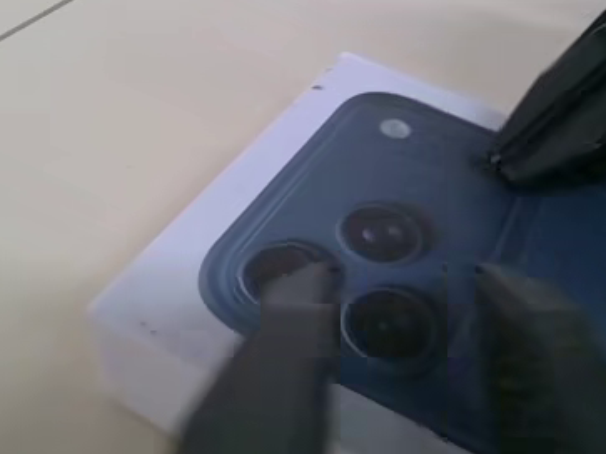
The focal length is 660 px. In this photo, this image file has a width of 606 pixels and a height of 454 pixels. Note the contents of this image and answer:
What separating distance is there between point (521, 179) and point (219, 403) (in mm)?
86

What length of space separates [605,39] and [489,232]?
0.045 meters

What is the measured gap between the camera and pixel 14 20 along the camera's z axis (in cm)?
21.2

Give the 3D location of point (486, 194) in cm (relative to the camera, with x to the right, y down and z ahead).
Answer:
(3.6, -0.6, 12.8)

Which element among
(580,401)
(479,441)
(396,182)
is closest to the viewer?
(580,401)

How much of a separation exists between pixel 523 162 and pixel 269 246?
5.5 cm

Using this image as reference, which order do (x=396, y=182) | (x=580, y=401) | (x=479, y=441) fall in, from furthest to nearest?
(x=396, y=182), (x=479, y=441), (x=580, y=401)

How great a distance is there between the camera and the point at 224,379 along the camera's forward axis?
0.073 m

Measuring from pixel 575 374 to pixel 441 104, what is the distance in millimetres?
88

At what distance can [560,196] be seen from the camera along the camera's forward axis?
0.131 m

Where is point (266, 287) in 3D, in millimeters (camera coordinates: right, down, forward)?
(-6, 10, 112)

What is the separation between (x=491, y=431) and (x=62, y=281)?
0.099 m

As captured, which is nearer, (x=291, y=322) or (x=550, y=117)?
(x=291, y=322)

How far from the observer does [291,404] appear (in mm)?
68

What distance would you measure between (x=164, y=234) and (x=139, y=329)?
2.1 cm

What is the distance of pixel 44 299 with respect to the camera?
0.145m

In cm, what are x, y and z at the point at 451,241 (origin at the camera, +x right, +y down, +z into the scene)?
(2.7, 0.3, 11.9)

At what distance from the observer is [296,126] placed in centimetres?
14.1

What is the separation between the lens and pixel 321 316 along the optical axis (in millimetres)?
84

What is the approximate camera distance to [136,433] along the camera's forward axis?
0.421ft

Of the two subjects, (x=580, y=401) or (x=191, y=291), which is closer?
(x=580, y=401)

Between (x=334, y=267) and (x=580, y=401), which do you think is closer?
(x=580, y=401)

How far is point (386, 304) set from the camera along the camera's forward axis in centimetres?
11.0
